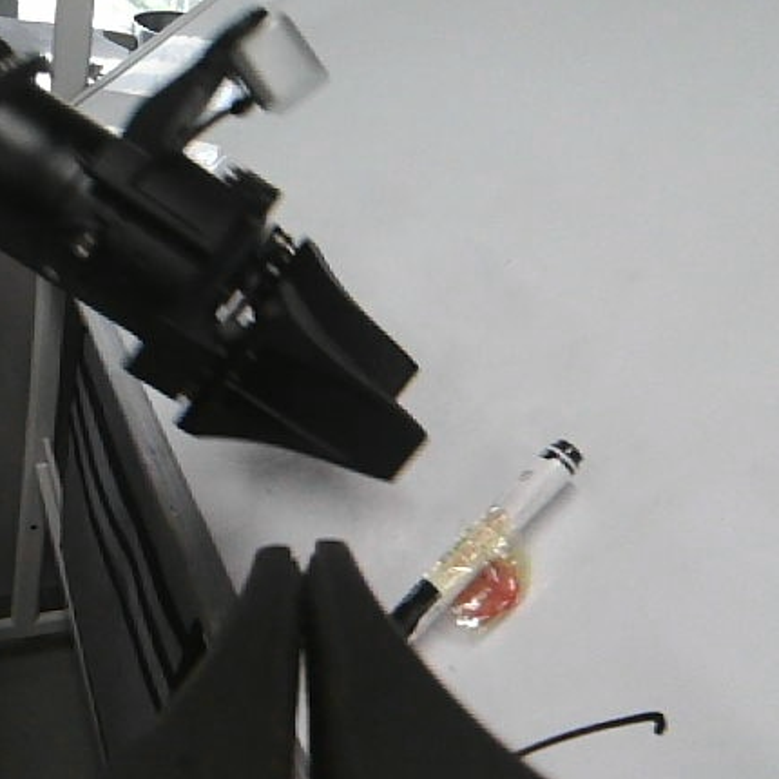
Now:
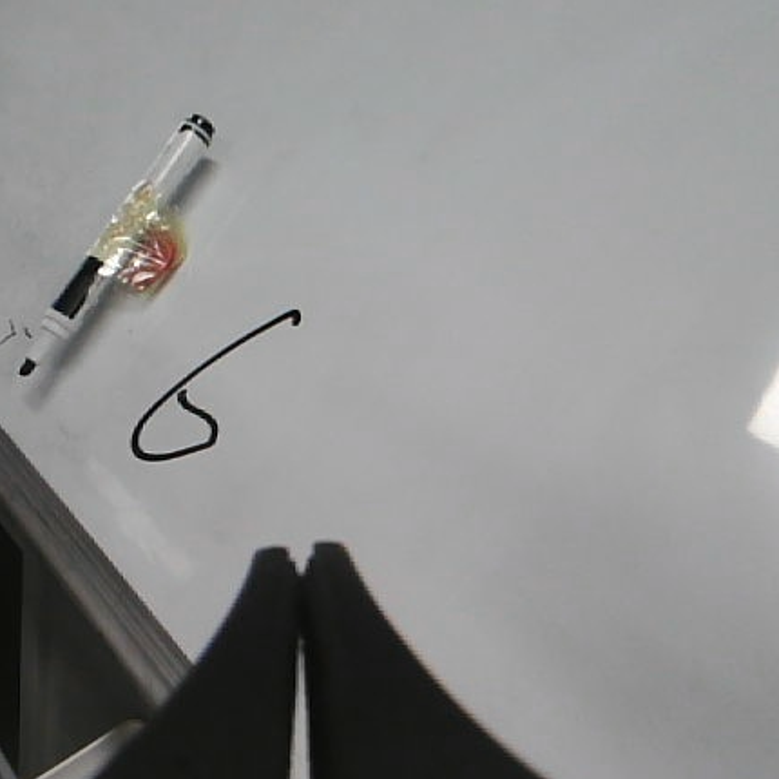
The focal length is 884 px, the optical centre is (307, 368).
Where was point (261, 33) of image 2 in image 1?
[639, 349]
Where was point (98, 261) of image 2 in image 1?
[434, 589]
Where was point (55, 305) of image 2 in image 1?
hidden
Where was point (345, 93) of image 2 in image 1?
[740, 447]
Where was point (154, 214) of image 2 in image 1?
[503, 545]
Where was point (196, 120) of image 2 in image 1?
[564, 448]
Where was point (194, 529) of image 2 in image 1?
out of view
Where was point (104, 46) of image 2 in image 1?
[457, 321]
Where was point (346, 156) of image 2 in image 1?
[738, 529]
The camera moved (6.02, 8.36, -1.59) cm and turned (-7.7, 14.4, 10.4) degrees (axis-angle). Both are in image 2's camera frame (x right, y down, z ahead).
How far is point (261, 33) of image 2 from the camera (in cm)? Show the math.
In image 1: (639, 349)
Lens distortion: small
With the camera's turn undone = (639, 349) rotated by (7.7, -14.4, -10.4) degrees = (388, 196)
Parallax in y = 196 - 33 = 163 px
Pixels from centre = 196 - 368 = -172 px
Depth = (focal length · move down - pixels from centre · move ahead) / parallax = (884 · 8.36 - (-172) · (-1.59)) / 163 = (7390.24 - 273.48) / 163 = 7116.76 / 163 = 43.7 cm
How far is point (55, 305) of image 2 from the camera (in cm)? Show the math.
In image 1: hidden, so can't triangulate
Depth by eye ≈ 39.3 cm
